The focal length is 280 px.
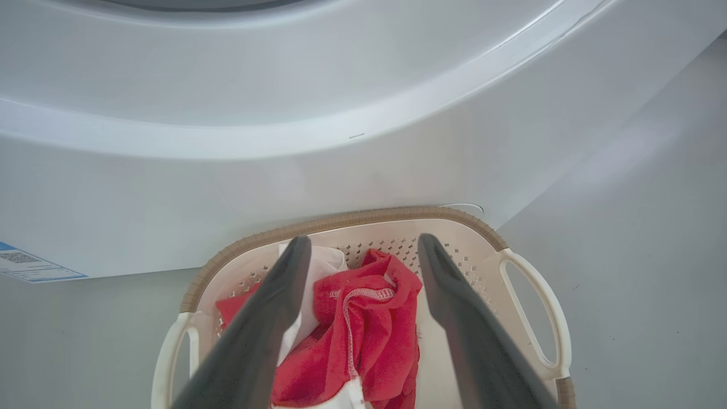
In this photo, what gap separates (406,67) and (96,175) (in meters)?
0.20

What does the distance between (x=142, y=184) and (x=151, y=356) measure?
9.88 inches

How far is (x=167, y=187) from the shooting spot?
0.19m

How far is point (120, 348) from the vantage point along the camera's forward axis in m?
0.31

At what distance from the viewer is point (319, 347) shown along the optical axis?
0.650ft

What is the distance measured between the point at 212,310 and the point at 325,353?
11.6 centimetres

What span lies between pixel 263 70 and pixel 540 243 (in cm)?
47.7

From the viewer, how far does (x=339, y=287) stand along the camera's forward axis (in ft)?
0.70

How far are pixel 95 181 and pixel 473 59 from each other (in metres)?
0.25

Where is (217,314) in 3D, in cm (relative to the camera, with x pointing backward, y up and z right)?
(-24.2, -10.5, -13.0)

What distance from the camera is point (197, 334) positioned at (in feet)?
0.71

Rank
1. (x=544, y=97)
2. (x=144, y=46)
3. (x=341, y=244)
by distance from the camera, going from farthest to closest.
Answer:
(x=341, y=244) > (x=544, y=97) > (x=144, y=46)

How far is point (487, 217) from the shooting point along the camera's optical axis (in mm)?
329

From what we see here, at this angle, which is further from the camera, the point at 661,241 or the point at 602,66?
the point at 661,241

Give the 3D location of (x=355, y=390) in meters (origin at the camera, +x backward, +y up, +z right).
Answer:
(-0.184, -0.131, -0.006)

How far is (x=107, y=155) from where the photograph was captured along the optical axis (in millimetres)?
160

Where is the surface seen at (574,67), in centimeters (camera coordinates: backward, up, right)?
(-15.3, 7.3, 11.9)

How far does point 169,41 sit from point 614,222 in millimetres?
667

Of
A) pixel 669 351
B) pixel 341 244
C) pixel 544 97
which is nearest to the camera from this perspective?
pixel 544 97

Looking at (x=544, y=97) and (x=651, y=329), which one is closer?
(x=544, y=97)

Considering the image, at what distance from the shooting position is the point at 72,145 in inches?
6.19

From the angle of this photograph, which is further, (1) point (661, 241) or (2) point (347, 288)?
(1) point (661, 241)

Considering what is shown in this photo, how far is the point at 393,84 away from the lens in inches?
6.47
